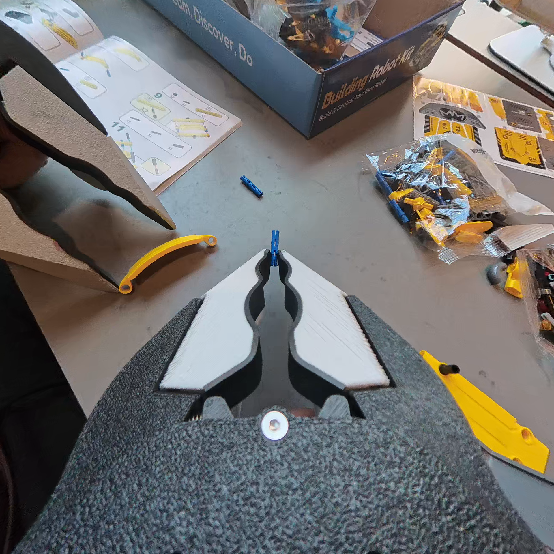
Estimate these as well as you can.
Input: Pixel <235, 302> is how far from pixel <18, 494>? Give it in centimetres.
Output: The direct distance between pixel <18, 494> and pixel <235, 302> works out to 25.5 centimetres.
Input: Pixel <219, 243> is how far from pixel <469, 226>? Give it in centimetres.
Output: The direct distance between pixel <469, 226> and pixel <219, 243> works out to 20.8 centimetres.
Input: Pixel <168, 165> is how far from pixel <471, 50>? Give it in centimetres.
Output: The direct distance between pixel <471, 50> and pixel <168, 165> works out to 46.5 centimetres.
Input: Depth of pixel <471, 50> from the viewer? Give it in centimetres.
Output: The z-distance from the camera to pixel <471, 50> is 33.9 centimetres.
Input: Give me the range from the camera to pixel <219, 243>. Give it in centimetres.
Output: The range from the camera to pixel <219, 243> is 18.0 centimetres.
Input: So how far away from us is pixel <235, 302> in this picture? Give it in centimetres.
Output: Relative to the camera, pixel <235, 302> sits at a depth of 9.4 centimetres.
